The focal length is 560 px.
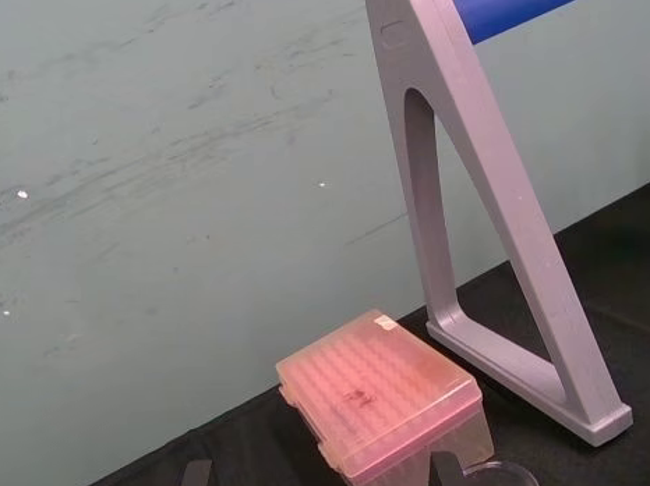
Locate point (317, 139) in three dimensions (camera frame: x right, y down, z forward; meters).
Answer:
(-0.010, -0.128, 0.698)

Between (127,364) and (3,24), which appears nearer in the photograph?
(3,24)

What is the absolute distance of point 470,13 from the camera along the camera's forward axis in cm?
27.4

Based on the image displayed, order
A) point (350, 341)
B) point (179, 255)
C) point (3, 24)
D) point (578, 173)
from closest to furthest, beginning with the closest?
point (350, 341)
point (3, 24)
point (179, 255)
point (578, 173)

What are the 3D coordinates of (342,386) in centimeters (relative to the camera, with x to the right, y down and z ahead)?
(1.0, 8.1, 30.9)

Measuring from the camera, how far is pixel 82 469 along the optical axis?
70.2cm

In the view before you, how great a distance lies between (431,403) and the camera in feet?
0.863

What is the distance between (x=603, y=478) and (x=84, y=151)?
22.69 inches

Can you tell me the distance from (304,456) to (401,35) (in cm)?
25.6

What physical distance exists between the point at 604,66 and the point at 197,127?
1.881ft

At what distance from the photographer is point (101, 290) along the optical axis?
0.655 metres

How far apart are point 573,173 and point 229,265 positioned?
523mm

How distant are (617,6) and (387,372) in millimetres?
712

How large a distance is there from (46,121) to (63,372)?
302mm

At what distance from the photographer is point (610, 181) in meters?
0.861

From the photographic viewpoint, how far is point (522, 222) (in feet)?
0.855

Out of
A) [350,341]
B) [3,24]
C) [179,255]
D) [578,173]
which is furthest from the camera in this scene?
[578,173]

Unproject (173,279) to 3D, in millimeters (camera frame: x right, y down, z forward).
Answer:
(-189, 45, 682)

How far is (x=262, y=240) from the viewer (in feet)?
2.318

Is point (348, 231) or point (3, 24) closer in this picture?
point (3, 24)

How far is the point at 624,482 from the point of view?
0.799 ft

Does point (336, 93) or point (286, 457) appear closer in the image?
point (286, 457)

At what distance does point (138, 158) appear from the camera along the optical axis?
0.633 metres
